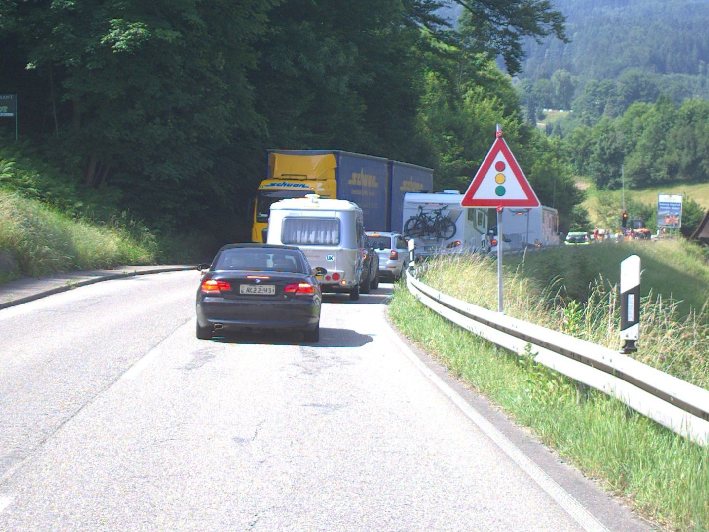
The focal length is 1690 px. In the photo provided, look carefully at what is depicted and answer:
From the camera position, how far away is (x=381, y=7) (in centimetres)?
6748

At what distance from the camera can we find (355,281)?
35.7 metres

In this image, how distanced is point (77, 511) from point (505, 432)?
4963mm

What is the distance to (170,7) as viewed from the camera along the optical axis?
54.2 metres

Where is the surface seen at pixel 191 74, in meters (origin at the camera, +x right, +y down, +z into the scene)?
(-5.37, -6.24, 55.48)

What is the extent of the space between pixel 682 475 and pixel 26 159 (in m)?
46.1

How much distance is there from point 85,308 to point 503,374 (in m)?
16.3

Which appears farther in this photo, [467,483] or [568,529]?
[467,483]

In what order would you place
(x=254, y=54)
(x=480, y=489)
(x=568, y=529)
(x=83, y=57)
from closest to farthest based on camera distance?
(x=568, y=529), (x=480, y=489), (x=83, y=57), (x=254, y=54)

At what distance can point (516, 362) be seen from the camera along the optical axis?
16.3 meters

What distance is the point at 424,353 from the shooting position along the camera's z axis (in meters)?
22.6

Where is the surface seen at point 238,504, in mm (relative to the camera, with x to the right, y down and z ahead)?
(-667, 1362, 9715)

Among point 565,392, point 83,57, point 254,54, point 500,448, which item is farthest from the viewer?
point 254,54

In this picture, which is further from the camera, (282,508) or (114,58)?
(114,58)

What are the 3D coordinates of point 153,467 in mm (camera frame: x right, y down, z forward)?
(-1299, 1295, 10904)

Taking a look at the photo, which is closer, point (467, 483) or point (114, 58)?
point (467, 483)

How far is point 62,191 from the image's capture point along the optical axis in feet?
173

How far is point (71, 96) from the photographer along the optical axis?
56265 millimetres

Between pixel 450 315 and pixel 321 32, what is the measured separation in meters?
38.8

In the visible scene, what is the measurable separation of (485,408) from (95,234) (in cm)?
3483

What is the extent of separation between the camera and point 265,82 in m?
65.8

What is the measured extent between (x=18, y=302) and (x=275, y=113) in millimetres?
33152

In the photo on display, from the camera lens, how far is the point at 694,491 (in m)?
8.89
